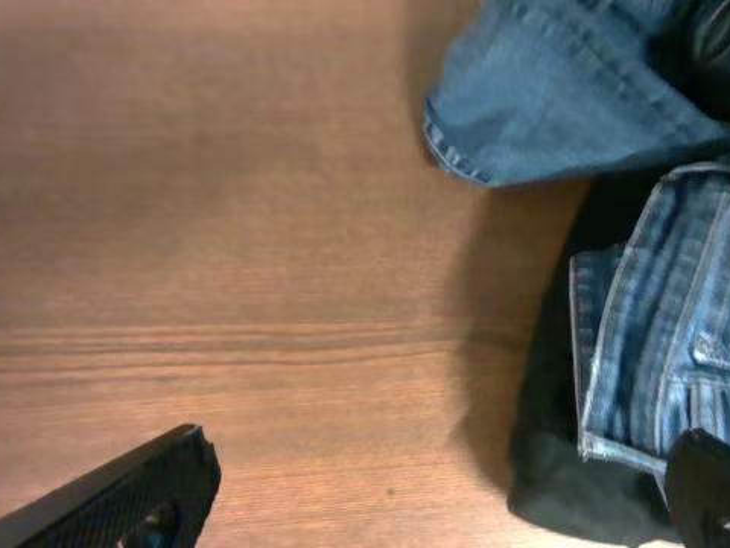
gripper-frame offset to the black garment at pixel 549,455, in meters?
Answer:
right 0.06 m; down 0.14 m; forward 0.14 m
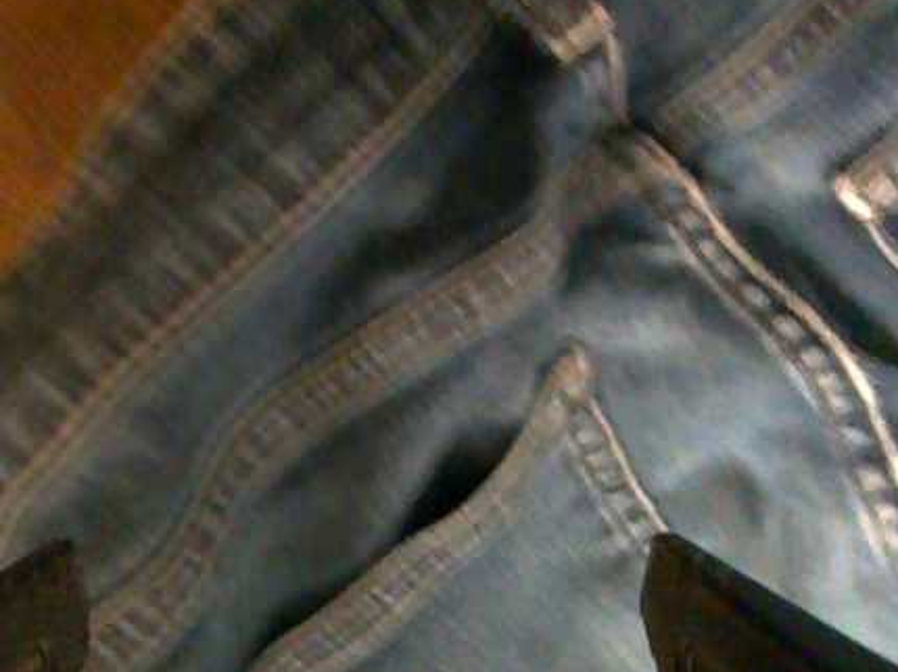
gripper-frame offset to the waistband at pixel 224,270, in meters?
Answer:
left 0.03 m; up 0.03 m; forward 0.05 m
